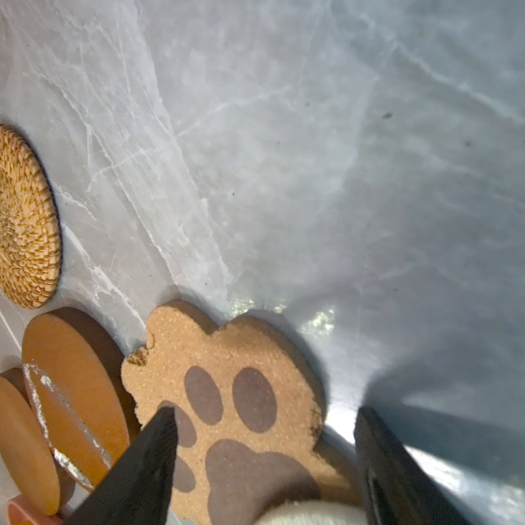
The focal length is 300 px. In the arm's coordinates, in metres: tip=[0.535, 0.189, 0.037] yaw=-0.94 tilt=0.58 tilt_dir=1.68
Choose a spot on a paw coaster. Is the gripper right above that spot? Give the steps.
Paw coaster: at (241, 387)
Going straight down, the gripper lands at: (283, 401)
Offset right in the picture ≈ -0.018 m
Offset up in the picture ≈ -0.001 m
Picture right, in the arm's axes = (cos(yaw), sin(yaw)) = (cos(-0.94), sin(-0.94)) = (0.590, -0.808)
Picture up, in the arm's axes = (-sin(yaw), cos(yaw)) = (0.808, 0.590)
Move = offset right × picture right + offset up × picture up = -0.018 × (0.590, -0.808) + (-0.001) × (0.808, 0.590) = (-0.011, 0.014) m
Target = tip + move = (0.535, 0.189) + (-0.011, 0.014) = (0.524, 0.203) m
Distance to move = √((-0.011)² + 0.014²) = 0.018 m
Lined up (within 0.02 m)? 0.018 < 0.02, so yes
